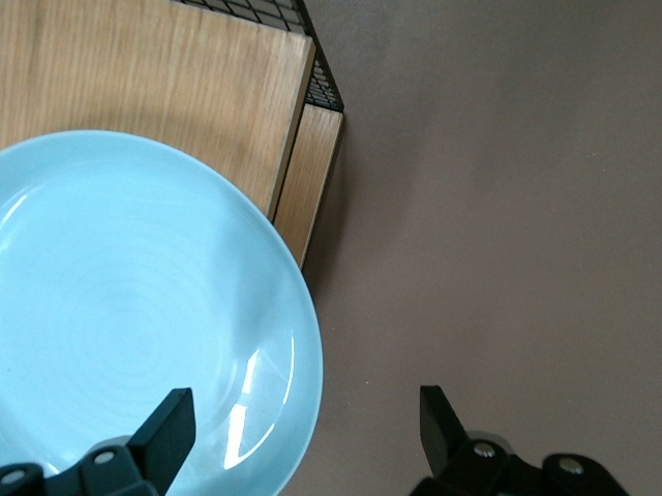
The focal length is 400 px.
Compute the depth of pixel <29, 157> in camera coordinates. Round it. I'd estimate 16 centimetres.
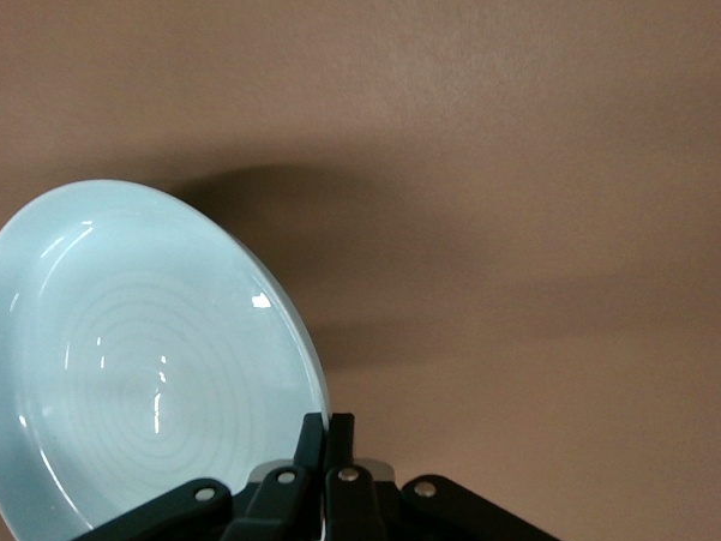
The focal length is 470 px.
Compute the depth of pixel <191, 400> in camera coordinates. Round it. I'd estimate 18 centimetres.
